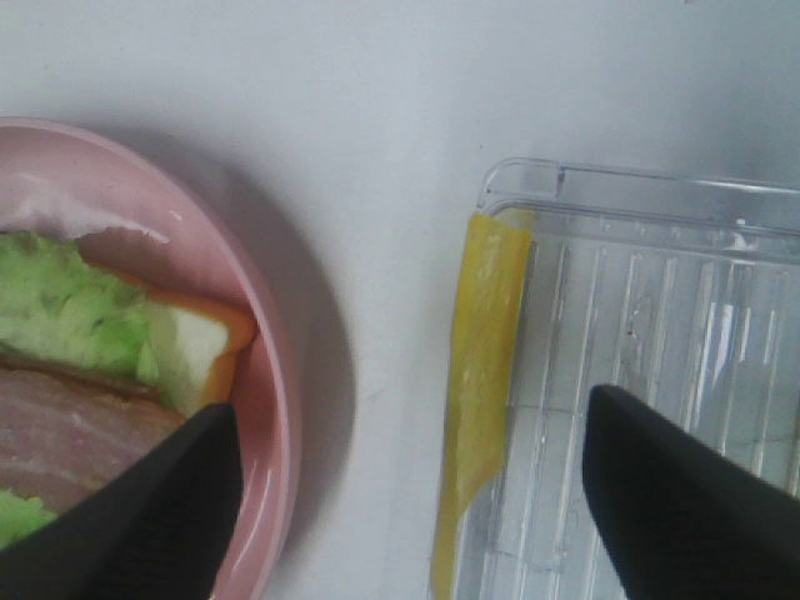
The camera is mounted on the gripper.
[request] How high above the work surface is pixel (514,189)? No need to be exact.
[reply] Its height is 0 centimetres.
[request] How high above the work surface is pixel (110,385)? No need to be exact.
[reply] Its height is 3 centimetres.
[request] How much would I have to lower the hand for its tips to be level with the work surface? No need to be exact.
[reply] The drop is 9 centimetres.
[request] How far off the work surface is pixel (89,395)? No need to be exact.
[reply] It's 3 centimetres up.
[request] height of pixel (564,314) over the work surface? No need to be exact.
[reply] Its height is 0 centimetres.
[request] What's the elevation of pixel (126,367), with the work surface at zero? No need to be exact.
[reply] It's 3 centimetres up.
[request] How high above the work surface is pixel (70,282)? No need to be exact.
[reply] Its height is 3 centimetres.
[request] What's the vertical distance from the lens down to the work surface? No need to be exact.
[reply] It's 21 centimetres up.
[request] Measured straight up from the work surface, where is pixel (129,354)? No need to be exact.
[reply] It's 3 centimetres up.
